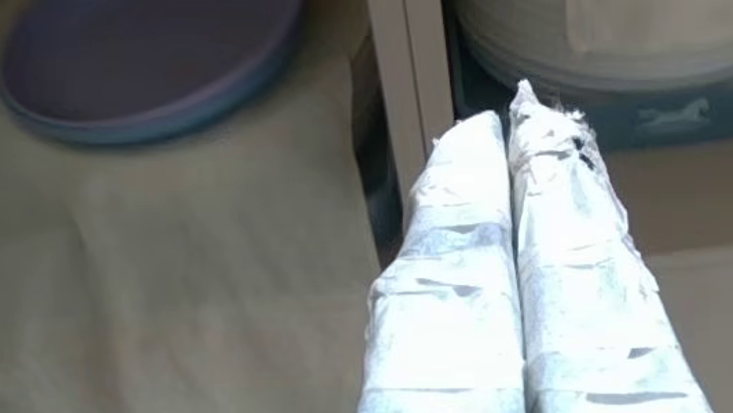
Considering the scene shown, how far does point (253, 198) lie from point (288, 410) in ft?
0.451

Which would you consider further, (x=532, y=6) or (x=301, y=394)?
(x=301, y=394)

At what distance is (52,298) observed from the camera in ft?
1.682

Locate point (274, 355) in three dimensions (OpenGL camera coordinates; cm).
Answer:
(-5.3, -8.6, -52.1)

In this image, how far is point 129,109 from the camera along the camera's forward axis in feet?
1.631

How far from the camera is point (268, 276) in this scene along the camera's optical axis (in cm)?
50.0

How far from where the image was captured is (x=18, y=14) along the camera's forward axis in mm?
612

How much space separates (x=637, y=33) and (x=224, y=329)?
0.285 m

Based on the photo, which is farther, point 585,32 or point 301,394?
point 301,394

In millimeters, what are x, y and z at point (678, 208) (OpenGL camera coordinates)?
(180, -1, -498)

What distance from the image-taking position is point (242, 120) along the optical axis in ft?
1.617

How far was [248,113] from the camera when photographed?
1.628ft

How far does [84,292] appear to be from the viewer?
511 mm

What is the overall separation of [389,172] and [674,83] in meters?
0.176

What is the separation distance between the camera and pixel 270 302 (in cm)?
50.6

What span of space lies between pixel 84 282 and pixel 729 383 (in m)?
0.399

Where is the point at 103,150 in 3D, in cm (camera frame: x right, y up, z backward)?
(-14.5, 3.1, -50.1)

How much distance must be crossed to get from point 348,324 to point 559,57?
19.4 cm

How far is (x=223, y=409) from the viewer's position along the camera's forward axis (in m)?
0.537

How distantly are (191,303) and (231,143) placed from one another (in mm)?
95
